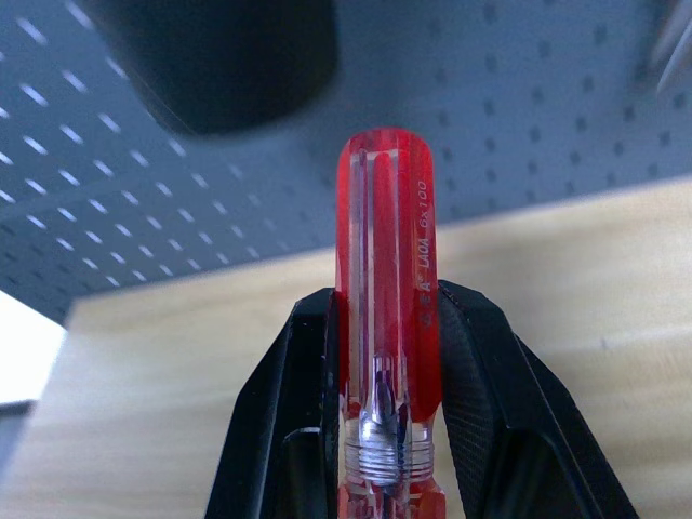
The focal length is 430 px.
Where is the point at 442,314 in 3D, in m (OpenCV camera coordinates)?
(0.021, 0.011, 0.091)

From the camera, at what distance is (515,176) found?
0.945 ft

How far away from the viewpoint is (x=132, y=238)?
0.332 meters

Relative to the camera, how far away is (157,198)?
0.298 m

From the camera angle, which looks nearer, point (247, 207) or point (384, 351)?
point (384, 351)

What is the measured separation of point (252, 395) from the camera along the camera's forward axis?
0.066 meters

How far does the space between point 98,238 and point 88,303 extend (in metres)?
0.067

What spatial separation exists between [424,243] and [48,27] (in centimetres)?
22.8

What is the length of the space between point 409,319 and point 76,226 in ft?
1.056

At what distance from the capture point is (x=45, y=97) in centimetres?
23.7

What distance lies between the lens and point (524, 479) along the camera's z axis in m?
0.062

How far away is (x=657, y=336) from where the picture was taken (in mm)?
223

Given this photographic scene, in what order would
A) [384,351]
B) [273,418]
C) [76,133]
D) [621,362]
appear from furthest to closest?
[76,133], [621,362], [384,351], [273,418]

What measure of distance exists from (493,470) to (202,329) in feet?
0.910

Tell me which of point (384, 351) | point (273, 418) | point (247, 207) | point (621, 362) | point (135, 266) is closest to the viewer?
point (273, 418)

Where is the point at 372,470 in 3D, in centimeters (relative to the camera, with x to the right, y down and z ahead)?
(0.6, 4.2, 8.4)

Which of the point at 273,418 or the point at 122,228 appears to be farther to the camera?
the point at 122,228

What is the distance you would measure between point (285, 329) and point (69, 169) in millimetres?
268

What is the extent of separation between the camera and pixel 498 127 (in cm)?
25.6

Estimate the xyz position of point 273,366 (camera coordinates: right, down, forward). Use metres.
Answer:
(-0.012, 0.017, 0.071)

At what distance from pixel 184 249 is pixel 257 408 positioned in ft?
0.990

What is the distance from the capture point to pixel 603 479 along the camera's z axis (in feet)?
0.182

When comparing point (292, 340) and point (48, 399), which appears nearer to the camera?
point (292, 340)
